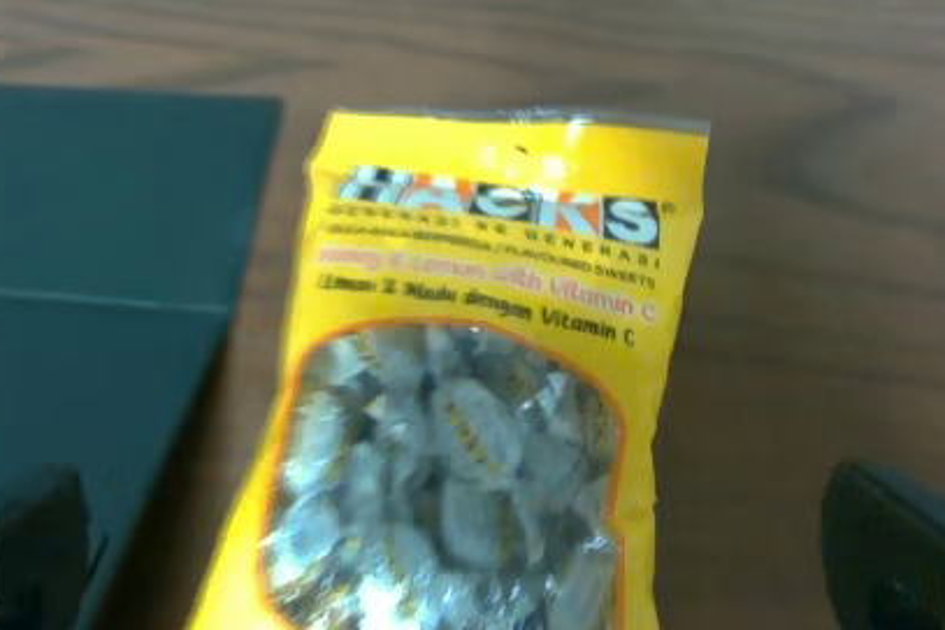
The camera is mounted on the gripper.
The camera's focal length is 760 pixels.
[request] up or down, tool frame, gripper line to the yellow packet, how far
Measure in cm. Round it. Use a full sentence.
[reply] From the hand camera's perspective, the yellow packet is offset from the gripper centerline by 6 cm down.
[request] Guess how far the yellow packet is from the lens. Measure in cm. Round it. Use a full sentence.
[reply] The picture puts the yellow packet at a depth of 17 cm.
